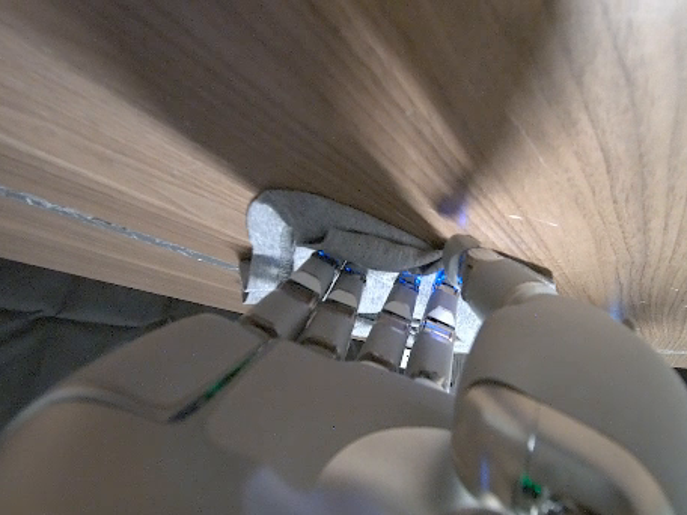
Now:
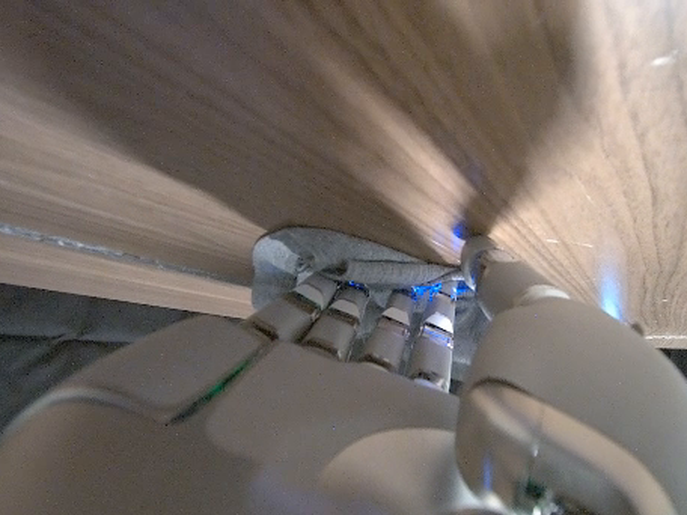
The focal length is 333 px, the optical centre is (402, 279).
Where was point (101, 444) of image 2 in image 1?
on the gripper
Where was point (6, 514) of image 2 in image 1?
on the gripper
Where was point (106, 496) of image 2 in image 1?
on the gripper
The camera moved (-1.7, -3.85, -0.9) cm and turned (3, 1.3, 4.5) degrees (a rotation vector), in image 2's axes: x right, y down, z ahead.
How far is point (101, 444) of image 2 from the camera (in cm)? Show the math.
Same point in image 1: it moves with the camera, so can't triangulate
Depth by eye ≈ 4.9 cm
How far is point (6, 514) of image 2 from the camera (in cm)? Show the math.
Same point in image 1: it moves with the camera, so can't triangulate
Depth by eye ≈ 4.2 cm
